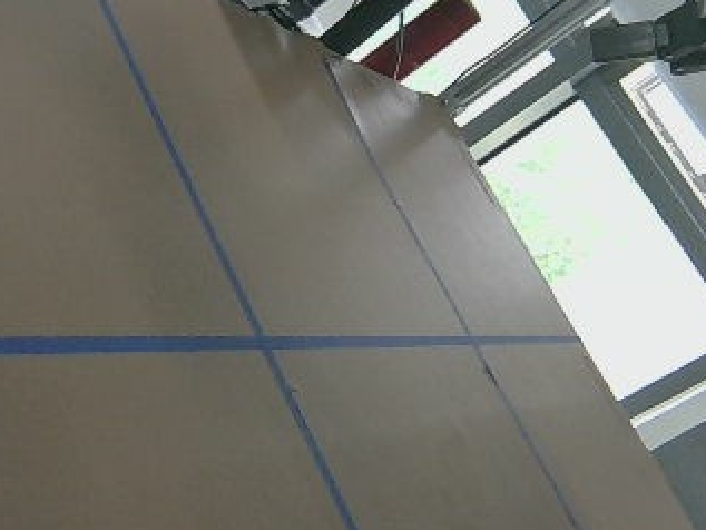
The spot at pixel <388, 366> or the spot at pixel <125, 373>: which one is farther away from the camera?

the spot at pixel <388, 366>

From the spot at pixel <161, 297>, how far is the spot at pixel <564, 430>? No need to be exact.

0.64 m

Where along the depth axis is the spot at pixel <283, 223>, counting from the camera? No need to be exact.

0.87 m

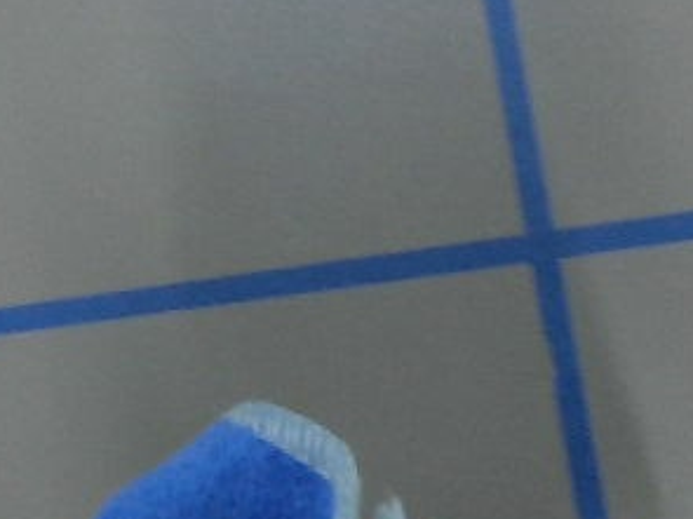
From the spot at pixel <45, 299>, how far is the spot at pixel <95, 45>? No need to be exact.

0.10 m

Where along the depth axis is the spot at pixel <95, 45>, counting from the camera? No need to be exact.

0.40 m

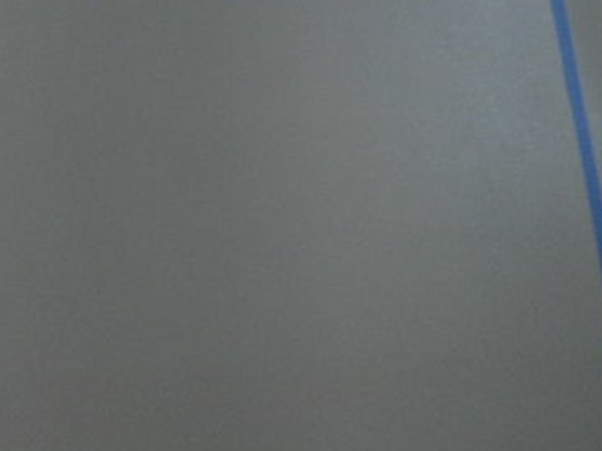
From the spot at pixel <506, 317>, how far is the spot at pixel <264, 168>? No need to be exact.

0.18 m

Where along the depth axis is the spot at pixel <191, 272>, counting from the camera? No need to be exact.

0.45 m

